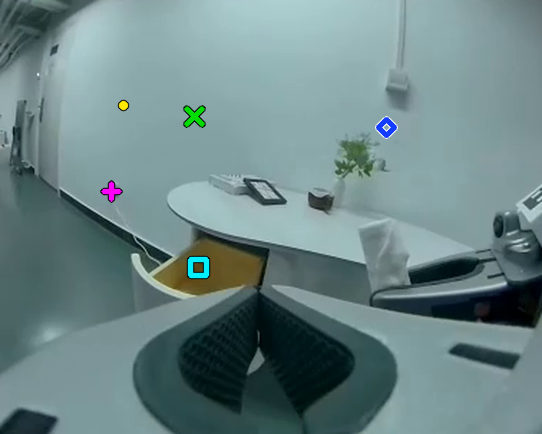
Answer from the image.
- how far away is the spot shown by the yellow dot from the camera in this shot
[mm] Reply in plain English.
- It's 1230 mm away.
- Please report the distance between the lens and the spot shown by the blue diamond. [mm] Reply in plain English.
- The depth is 832 mm.
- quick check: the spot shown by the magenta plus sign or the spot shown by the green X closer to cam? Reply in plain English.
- The spot shown by the green X.
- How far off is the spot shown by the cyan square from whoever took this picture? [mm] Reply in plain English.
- About 698 mm from the camera.
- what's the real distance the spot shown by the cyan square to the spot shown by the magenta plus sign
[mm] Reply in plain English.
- roughly 1348 mm
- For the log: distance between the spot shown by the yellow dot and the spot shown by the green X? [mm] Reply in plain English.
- Around 707 mm, point to point.
